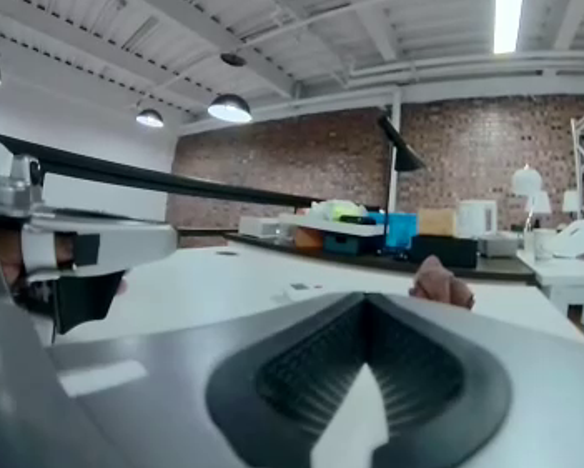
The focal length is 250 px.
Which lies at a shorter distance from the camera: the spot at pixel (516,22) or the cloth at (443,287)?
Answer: The cloth at (443,287)
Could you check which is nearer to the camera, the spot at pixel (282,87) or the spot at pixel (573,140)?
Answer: The spot at pixel (573,140)
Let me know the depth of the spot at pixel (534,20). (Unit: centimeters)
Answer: 109 centimeters
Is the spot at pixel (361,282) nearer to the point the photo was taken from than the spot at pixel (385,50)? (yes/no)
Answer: Yes
